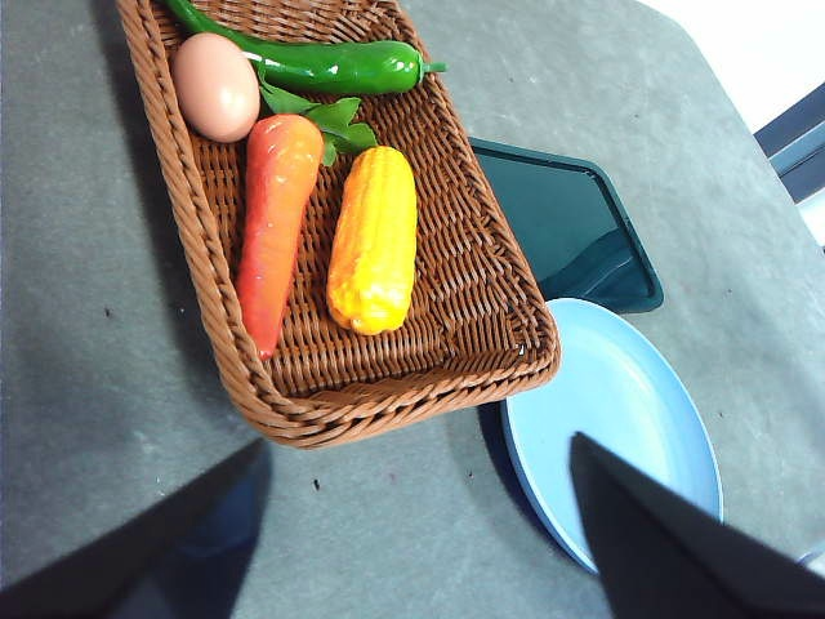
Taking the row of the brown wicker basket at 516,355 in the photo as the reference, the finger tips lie below it.
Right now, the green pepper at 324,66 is 32 centimeters from the gripper tips.
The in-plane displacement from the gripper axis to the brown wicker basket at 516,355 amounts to 5 centimeters to the right and 7 centimeters down.
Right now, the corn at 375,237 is 20 centimeters from the gripper tips.
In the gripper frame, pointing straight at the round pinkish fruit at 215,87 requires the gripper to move up.
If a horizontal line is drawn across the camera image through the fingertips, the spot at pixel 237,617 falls below it.
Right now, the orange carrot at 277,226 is 20 centimeters from the gripper tips.
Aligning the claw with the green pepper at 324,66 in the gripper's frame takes 6 centimeters to the left and 9 centimeters up.
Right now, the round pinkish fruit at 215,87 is 26 centimeters from the gripper tips.
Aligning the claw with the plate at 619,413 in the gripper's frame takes 15 centimeters to the right and 16 centimeters down.
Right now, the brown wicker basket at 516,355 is 22 centimeters from the gripper tips.
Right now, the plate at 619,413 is 36 centimeters from the gripper tips.
